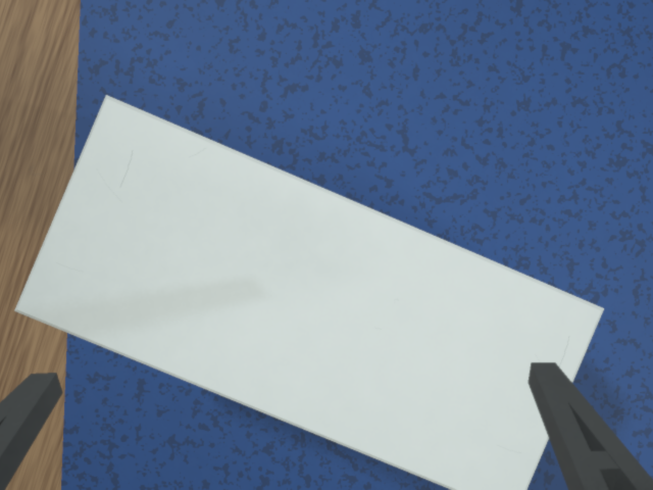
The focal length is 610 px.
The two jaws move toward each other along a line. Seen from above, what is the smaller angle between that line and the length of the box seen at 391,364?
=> 24°.
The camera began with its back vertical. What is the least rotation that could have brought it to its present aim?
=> 88°.
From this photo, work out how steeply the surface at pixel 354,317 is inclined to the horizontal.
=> 0°.
